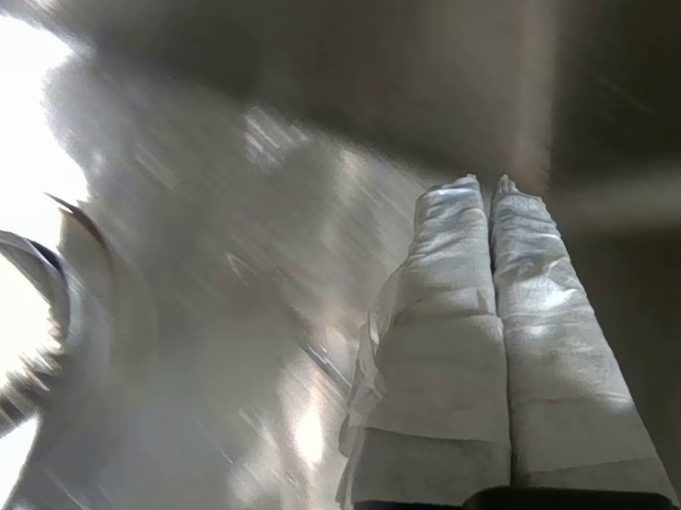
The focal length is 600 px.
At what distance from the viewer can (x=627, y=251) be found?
263 mm

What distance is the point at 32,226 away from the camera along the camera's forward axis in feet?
0.70

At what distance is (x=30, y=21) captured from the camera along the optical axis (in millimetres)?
219

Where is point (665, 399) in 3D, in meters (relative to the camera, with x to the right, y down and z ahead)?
(0.143, 0.064, 0.245)

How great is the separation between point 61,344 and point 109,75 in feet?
0.32

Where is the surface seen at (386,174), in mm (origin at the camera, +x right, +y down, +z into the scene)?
(22, -37, 274)

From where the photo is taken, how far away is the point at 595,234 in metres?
0.28

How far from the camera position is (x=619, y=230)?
0.26 metres

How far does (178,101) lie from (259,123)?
0.106 feet

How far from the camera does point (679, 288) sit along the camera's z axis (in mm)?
244

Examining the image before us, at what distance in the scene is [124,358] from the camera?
0.24m

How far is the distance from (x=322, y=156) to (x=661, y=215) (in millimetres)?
154

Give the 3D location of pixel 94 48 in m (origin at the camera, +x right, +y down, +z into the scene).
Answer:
(-0.087, -0.074, 0.223)

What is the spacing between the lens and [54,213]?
0.718 ft

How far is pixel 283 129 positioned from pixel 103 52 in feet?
0.23

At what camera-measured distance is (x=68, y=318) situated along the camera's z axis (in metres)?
0.22
